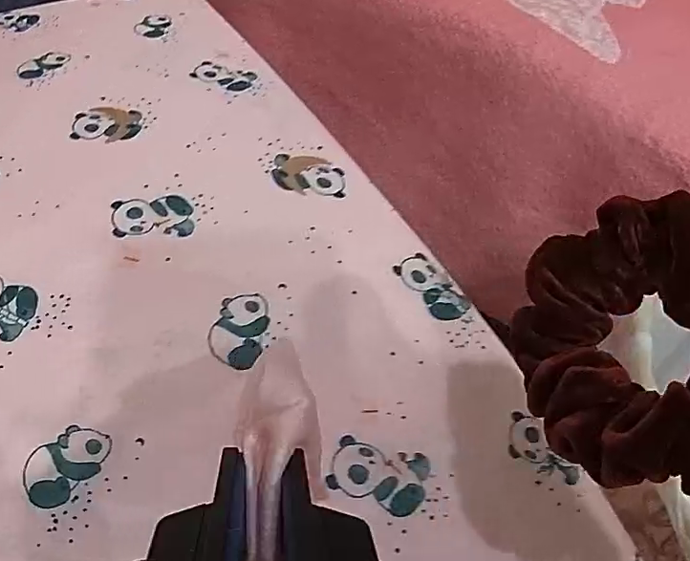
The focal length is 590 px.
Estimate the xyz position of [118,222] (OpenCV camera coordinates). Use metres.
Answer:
(-0.090, -0.024, 0.224)

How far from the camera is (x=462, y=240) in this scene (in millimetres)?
437

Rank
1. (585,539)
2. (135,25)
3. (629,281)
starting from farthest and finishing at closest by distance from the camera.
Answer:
(135,25)
(585,539)
(629,281)

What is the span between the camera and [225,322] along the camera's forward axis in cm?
20.8

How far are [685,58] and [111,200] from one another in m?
0.48

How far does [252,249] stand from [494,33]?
0.23m

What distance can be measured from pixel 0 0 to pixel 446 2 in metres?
0.48

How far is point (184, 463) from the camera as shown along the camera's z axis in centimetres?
17.2

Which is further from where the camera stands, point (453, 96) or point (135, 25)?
point (453, 96)

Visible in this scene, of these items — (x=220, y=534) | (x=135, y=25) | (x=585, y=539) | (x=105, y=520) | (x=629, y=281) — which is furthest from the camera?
(x=135, y=25)

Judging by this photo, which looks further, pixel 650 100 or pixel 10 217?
pixel 650 100

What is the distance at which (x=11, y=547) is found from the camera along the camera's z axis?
0.458ft

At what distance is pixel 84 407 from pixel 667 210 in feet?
0.58

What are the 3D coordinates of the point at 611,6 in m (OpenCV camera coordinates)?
(0.244, -0.245, 0.448)

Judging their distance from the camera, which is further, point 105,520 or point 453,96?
point 453,96

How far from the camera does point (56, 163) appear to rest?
23.5cm

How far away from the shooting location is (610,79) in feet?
1.13

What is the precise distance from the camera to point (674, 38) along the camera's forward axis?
45.3 cm

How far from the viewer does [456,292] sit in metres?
0.25

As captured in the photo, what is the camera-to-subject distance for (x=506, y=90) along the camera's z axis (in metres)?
0.36

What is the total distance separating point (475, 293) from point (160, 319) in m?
0.31

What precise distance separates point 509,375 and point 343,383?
0.07 m

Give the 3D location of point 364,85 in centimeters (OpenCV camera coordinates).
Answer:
(1.7, -14.3, 41.8)
